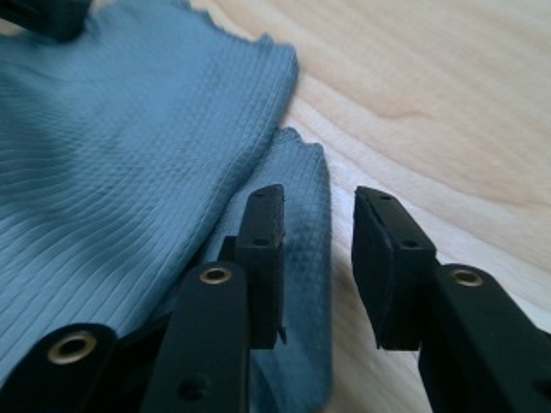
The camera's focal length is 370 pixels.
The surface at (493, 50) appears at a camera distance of 15.3 centimetres.
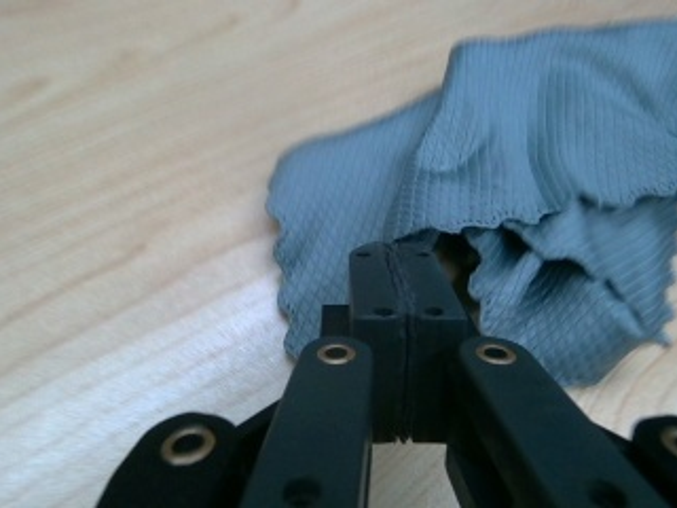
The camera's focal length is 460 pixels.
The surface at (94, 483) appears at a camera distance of 10.3 centimetres.
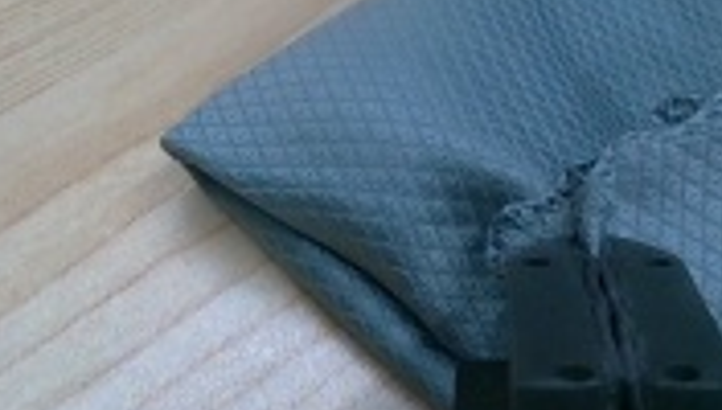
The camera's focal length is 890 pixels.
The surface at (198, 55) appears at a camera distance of 15.8 centimetres.
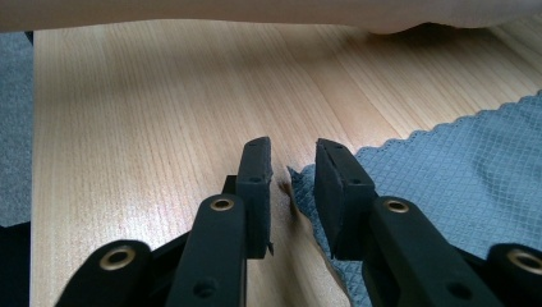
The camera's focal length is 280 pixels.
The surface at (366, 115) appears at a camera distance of 13.4 centimetres.
